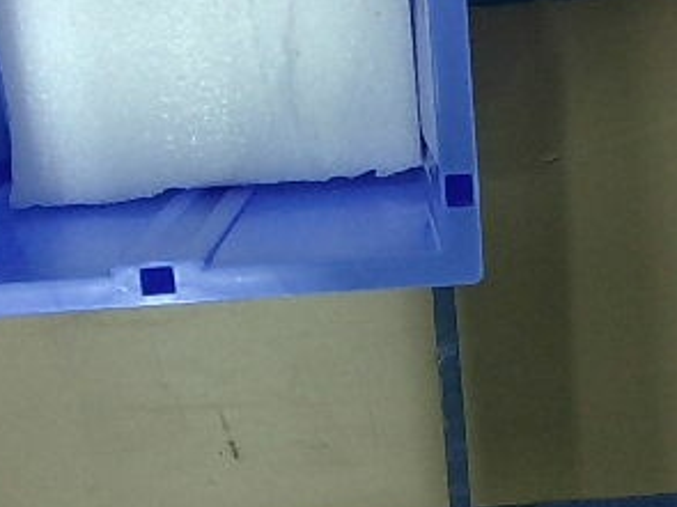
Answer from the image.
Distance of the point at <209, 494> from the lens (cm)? 51.6
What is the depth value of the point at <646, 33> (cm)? 45.1
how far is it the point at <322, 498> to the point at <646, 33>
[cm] 26.1
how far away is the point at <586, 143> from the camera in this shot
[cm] 46.5
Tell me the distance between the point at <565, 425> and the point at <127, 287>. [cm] 24.7
